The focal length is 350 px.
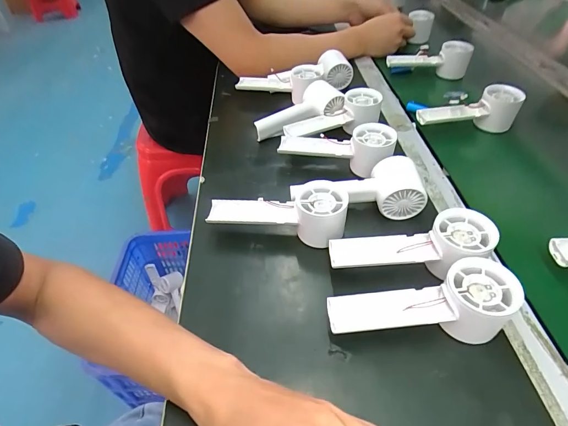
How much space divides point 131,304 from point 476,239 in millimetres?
334

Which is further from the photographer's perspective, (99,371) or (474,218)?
(99,371)

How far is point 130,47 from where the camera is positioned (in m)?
0.74

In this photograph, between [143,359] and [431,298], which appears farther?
[431,298]

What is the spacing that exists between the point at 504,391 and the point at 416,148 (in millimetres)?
345

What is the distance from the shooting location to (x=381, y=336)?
32.3 cm

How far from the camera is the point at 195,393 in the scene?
24.3cm

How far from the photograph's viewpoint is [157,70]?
2.337 ft

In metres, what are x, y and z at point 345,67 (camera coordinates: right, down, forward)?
(0.113, -0.267, 0.639)

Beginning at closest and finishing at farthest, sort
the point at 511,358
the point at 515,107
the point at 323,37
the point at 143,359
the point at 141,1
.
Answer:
the point at 143,359 → the point at 511,358 → the point at 515,107 → the point at 141,1 → the point at 323,37

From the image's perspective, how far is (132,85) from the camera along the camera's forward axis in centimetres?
85.2

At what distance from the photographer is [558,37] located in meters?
1.35

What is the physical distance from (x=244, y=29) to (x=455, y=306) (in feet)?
1.96

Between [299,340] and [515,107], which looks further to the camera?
[515,107]

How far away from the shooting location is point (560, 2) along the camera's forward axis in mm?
1170

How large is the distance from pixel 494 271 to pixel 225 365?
243 mm

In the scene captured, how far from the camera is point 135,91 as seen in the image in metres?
0.87

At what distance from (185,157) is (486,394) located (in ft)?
3.18

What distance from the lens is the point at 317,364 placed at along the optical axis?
1.023ft

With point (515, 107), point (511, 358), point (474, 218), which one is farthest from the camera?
point (515, 107)

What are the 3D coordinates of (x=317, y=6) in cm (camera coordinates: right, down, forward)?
(7.9, -48.7, 82.1)

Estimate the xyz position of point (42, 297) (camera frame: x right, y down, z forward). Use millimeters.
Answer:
(-218, 76, 314)

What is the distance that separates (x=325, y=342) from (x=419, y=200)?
7.75 inches
